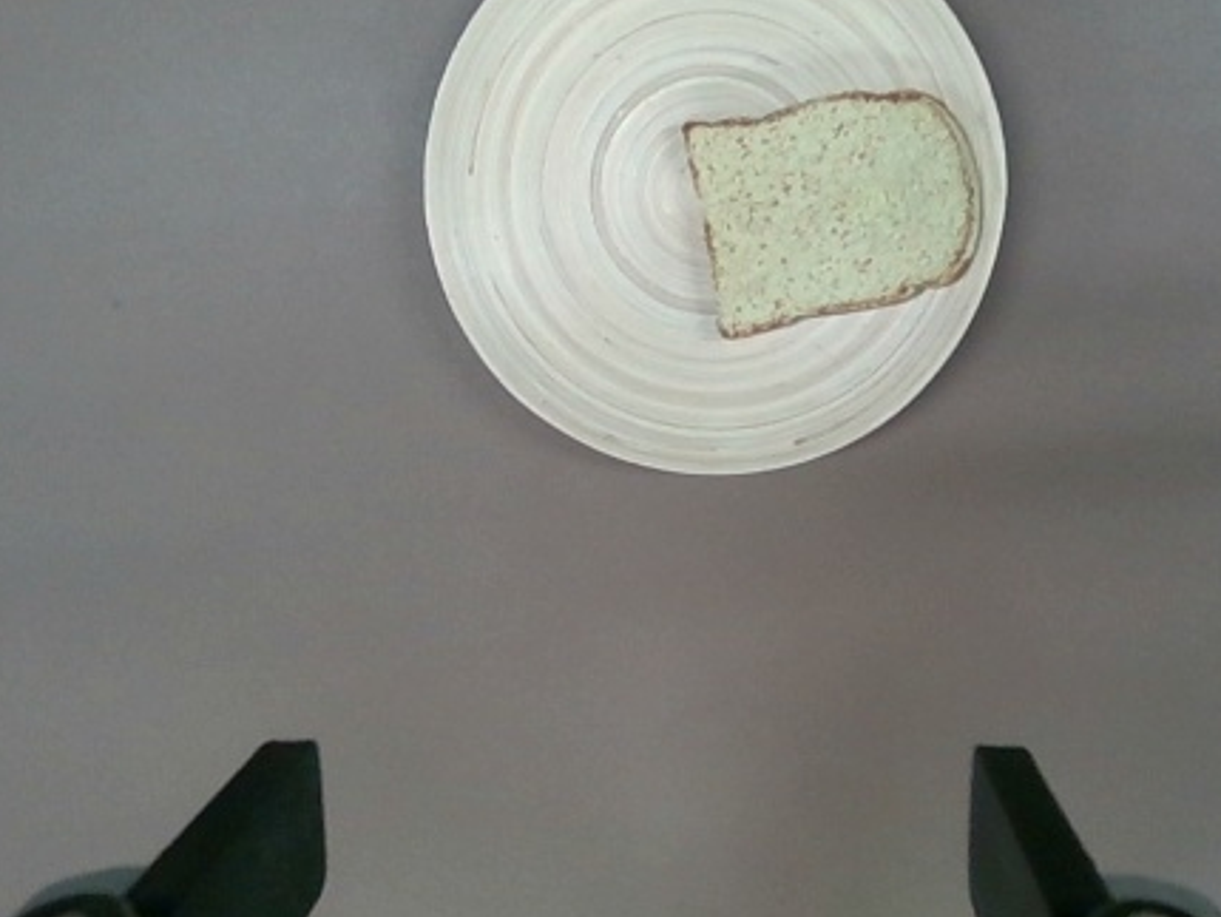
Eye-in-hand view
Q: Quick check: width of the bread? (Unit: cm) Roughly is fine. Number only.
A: 14
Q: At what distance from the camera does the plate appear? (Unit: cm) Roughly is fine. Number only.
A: 61
